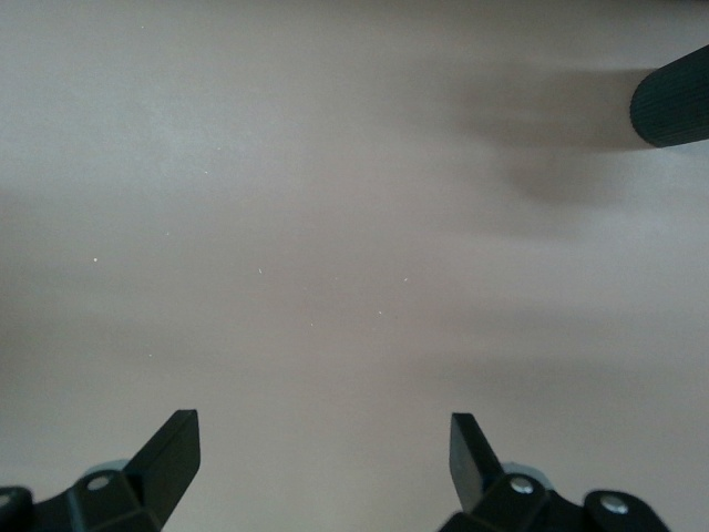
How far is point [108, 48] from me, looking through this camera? 20.8 inches.
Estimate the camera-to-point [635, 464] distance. 23.5 inches.
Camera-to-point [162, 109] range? 21.2 inches.
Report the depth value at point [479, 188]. 21.5 inches.
